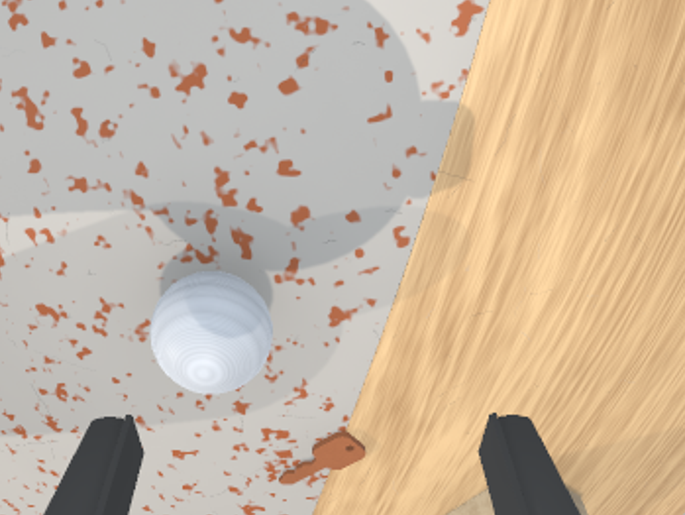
Between the surface at (466, 114) and the key at pixel (326, 455), the nearer to the camera turns out to be the surface at (466, 114).
The z-distance from the camera to the ball at pixel (210, 333) is 0.155m.
Looking through the camera, the surface at (136, 81) is about 0.151m away.
Looking through the camera, the surface at (440, 384) is about 0.222m away.
In camera coordinates, the surface at (271, 458) has a depth of 0.239m.
